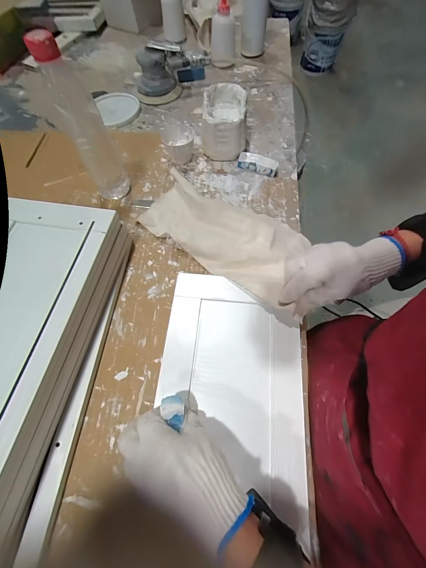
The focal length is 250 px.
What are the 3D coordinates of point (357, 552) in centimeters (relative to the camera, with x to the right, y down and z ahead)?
(13.1, 24.3, 22.3)

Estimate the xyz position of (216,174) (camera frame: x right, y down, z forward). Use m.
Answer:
(0.006, -0.217, 0.488)

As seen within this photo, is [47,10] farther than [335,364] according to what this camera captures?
Yes

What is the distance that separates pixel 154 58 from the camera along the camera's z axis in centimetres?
56.6

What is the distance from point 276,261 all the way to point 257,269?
3.1cm

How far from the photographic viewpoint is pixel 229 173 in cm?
48.8

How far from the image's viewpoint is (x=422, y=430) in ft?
0.474

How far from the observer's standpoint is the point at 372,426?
0.193 m

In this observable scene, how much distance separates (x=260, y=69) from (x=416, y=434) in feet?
2.683

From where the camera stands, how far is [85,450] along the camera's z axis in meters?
0.295

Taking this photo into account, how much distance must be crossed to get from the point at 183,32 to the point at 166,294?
2.919 feet

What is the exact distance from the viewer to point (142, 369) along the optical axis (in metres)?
0.332

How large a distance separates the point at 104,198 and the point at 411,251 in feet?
1.610

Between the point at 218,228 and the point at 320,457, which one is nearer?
the point at 320,457

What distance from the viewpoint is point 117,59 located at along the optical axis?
29.15 inches

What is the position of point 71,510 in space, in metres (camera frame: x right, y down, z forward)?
(-0.154, 0.248, 0.270)

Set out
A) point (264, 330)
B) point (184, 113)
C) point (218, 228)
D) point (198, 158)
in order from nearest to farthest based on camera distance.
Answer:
point (264, 330)
point (218, 228)
point (198, 158)
point (184, 113)

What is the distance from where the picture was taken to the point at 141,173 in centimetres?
50.0

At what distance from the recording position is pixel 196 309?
357mm

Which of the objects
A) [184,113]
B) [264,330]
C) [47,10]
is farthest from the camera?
[47,10]

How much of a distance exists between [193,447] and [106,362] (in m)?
0.174

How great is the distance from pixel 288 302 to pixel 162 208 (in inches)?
10.90

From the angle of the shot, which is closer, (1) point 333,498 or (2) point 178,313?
(1) point 333,498
